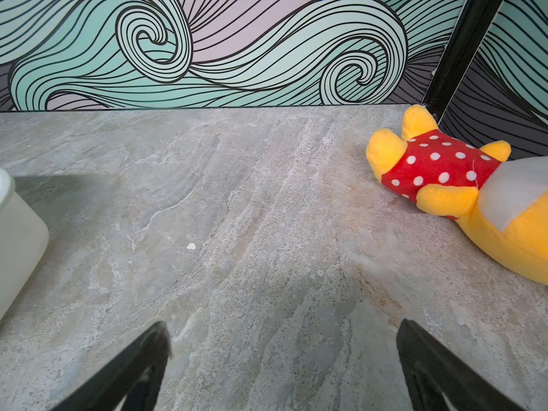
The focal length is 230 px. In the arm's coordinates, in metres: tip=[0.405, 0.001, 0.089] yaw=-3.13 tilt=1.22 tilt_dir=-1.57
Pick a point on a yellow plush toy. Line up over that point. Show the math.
Yellow plush toy: at (524, 206)
Where the gripper would land: (276, 376)
Offset right in the image ≈ 0.172 m
Offset up in the image ≈ 0.083 m
Image right, in the arm's axes = (cos(yaw), sin(yaw)) = (cos(-3.13), sin(-3.13)) = (-1.000, -0.012)
Image up, in the arm's axes = (-sin(yaw), cos(yaw)) = (0.012, -1.000)
Move = offset right × image right + offset up × image up = 0.172 × (-1.000, -0.012) + 0.083 × (0.012, -1.000) = (-0.171, -0.085) m
Goal = tip + move = (0.405, 0.001) + (-0.171, -0.085) = (0.234, -0.084) m
Length of the move = √((-0.171)² + (-0.085)²) = 0.191 m
Lined up before moving (within 0.02 m)? 0.191 ≥ 0.02, so no
